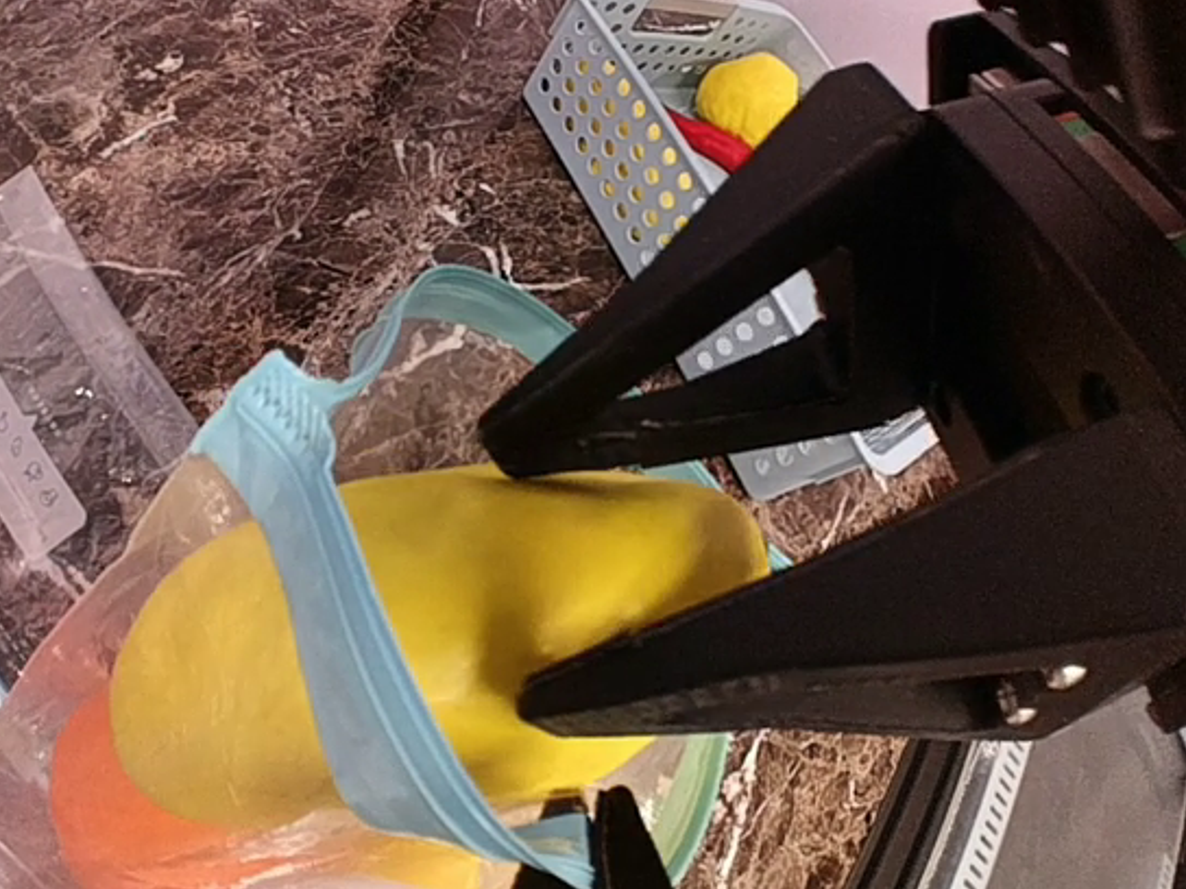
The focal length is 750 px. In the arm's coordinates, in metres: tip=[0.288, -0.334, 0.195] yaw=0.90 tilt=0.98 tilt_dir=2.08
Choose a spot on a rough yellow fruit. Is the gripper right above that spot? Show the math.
Rough yellow fruit: at (502, 576)
Spot straight below the gripper: (336, 776)
Gap right in the picture ≈ -0.013 m, ignoring height (the point only appears right of the landing spot because of the viewpoint)
Gap up in the picture ≈ 0.033 m
Picture right, in the arm's axes = (cos(yaw), sin(yaw)) = (cos(0.90), sin(0.90)) = (0.622, 0.783)
Picture up, in the arm's axes = (-sin(yaw), cos(yaw)) = (-0.783, 0.622)
Move = gap right * picture right + gap up * picture up = -0.013 * (0.622, 0.783) + 0.033 * (-0.783, 0.622) = (-0.034, 0.010) m
Target = tip + move = (0.288, -0.334) + (-0.034, 0.010) = (0.254, -0.324) m
Distance to move = sqrt((-0.034)^2 + 0.010^2) = 0.035 m
Lined up (within 0.02 m)? 0.035 >= 0.02, so no
